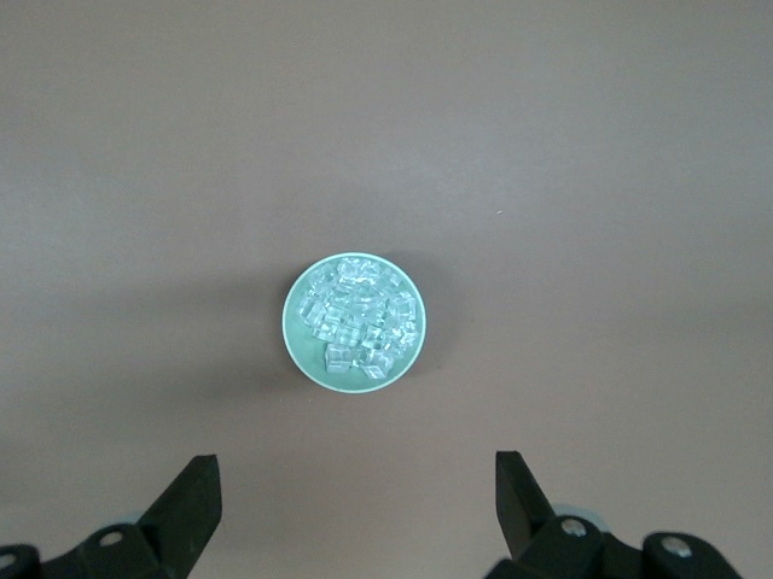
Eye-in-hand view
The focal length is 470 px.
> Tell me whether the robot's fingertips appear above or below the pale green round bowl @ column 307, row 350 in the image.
below
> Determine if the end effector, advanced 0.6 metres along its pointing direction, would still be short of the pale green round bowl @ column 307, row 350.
no
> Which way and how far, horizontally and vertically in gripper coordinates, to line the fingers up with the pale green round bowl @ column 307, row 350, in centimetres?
6.5 centimetres to the left, 2.9 centimetres down
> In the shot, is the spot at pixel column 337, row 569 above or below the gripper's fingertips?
below
